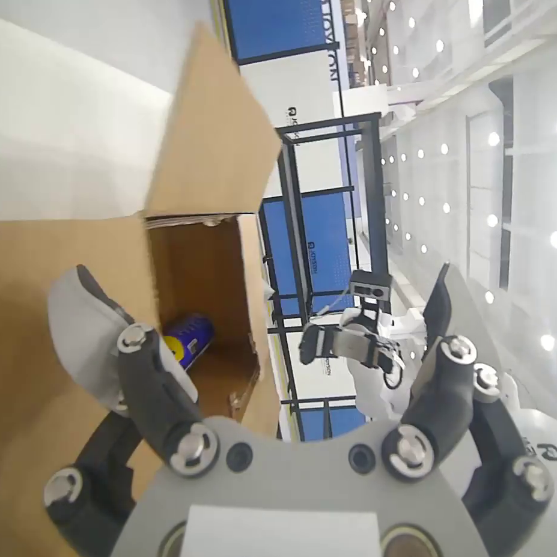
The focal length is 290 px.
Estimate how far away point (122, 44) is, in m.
1.323
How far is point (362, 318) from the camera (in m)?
0.504
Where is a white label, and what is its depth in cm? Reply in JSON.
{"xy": [222, 536], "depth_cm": 4.5}
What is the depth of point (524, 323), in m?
5.278
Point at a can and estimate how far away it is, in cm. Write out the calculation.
Pixel: (187, 336)
Opposite edges: (175, 323), (203, 351)
Apparent size = √((203 - 175)² + (351 - 323)²) = 40 px
True size ≈ 6.2 cm
Distance from the camera = focal length × true size / apparent size = 290 × 6.2 / 40 = 45.0 cm
